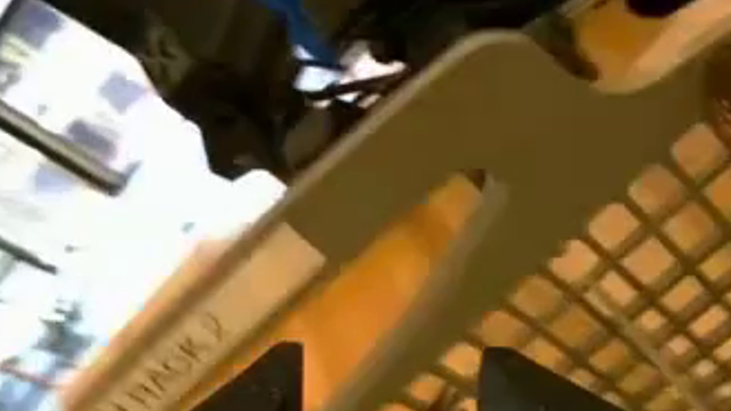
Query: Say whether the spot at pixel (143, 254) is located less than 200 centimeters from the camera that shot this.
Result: No.
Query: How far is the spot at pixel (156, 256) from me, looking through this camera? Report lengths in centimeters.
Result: About 268.7 centimeters.
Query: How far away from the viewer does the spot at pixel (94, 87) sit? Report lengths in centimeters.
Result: About 310.4 centimeters.
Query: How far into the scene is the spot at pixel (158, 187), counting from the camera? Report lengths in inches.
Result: About 119.6 inches.
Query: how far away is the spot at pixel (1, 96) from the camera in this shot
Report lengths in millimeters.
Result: About 2975 millimeters.
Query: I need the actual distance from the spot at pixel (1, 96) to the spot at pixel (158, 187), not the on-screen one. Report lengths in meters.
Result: About 0.759 meters.
